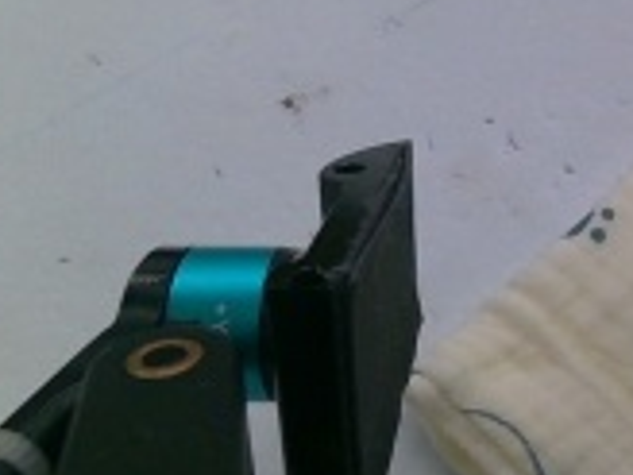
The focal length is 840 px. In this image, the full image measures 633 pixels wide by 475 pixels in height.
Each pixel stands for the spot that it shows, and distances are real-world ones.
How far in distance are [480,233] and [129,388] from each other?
134 millimetres

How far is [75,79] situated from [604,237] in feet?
0.479

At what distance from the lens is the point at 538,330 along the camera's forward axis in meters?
0.174

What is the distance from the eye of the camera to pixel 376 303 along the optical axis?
0.084 meters

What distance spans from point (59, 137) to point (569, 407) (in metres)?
0.143

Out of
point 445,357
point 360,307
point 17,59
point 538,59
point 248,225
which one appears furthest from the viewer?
point 17,59

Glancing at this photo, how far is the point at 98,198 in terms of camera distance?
0.214 m

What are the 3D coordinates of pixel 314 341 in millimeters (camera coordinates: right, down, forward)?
(0, 9, 76)

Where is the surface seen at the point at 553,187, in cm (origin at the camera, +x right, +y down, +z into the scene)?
(5.7, -1.2, 19.7)

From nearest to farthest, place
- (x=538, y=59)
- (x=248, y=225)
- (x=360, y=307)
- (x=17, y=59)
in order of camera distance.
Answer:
1. (x=360, y=307)
2. (x=248, y=225)
3. (x=538, y=59)
4. (x=17, y=59)

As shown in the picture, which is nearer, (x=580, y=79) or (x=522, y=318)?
(x=522, y=318)

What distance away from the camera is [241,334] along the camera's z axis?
0.081 metres

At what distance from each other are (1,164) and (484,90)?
0.395ft

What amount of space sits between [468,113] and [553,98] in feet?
0.077

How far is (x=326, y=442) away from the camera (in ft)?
0.255

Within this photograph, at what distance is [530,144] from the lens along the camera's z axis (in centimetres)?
20.6

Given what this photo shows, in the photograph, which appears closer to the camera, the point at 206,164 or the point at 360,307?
the point at 360,307

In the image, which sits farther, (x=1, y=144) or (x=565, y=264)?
(x=1, y=144)

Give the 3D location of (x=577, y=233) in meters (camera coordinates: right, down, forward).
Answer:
(0.060, -0.001, 0.187)

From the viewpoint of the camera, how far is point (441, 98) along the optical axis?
0.720 ft

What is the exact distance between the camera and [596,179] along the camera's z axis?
19.7 cm

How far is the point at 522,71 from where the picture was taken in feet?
0.727

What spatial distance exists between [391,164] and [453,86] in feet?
0.431
